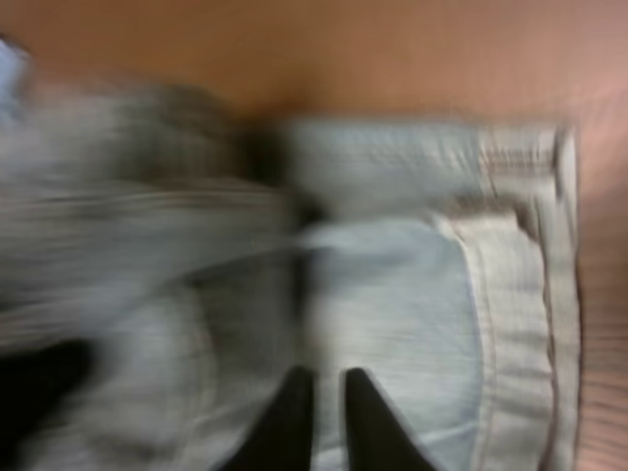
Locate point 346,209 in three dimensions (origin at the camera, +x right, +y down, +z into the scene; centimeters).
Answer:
(2.1, -1.6, 26.9)

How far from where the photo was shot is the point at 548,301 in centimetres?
20.5

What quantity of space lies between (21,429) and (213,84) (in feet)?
0.822

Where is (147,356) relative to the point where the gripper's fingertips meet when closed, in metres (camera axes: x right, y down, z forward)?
(-0.078, 0.020, 0.099)

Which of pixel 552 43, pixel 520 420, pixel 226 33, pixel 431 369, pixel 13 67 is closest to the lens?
pixel 552 43

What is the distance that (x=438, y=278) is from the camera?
9.39 inches

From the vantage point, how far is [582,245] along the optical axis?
19.3 cm

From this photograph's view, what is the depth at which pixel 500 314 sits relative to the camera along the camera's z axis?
0.723 feet

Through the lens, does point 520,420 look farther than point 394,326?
No

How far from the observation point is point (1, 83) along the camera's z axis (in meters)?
0.510

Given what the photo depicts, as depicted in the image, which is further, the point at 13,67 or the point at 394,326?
the point at 13,67

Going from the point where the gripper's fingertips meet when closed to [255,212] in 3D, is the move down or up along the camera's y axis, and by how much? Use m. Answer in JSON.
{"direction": "up", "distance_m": 0.047}

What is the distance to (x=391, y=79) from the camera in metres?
0.239

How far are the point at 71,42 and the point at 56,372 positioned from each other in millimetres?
400

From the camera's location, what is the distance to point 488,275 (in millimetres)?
221

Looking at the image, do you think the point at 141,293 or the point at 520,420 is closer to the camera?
the point at 141,293

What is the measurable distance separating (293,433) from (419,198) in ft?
0.633

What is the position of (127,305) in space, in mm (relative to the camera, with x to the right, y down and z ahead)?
(-82, 31, 190)

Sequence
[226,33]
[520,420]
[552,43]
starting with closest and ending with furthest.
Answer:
[552,43], [520,420], [226,33]

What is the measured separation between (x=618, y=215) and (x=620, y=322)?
0.162 ft

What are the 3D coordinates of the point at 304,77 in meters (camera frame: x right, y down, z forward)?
(-0.006, -0.102, 0.275)

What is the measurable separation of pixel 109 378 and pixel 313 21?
23.1 cm

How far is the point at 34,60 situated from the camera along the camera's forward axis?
1.627 feet

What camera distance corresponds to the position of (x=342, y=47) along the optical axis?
10.06 inches

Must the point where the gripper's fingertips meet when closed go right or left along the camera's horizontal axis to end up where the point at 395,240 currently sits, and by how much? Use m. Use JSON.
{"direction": "right", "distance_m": 0.046}

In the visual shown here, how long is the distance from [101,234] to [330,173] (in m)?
0.141

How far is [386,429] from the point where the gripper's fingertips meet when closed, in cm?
3.3
